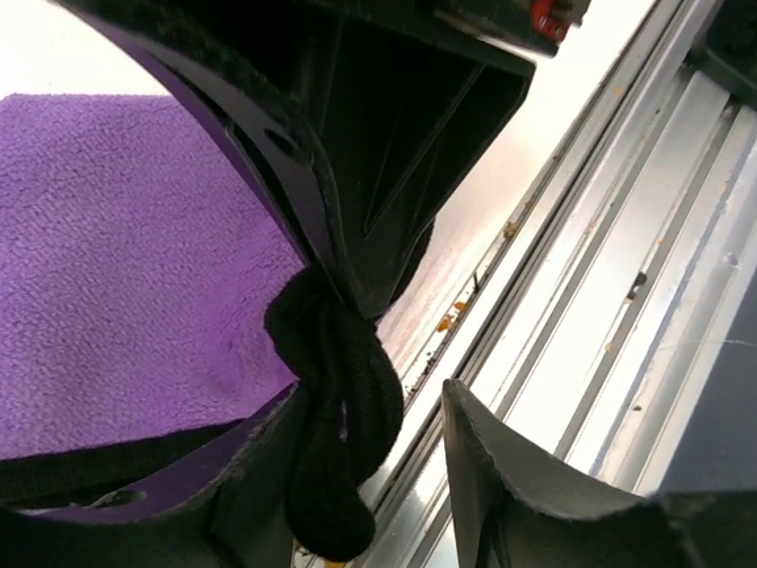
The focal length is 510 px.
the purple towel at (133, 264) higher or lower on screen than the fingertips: higher
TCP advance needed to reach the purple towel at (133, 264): 5 cm
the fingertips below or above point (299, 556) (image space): above
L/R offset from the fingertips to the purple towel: left: 8 cm
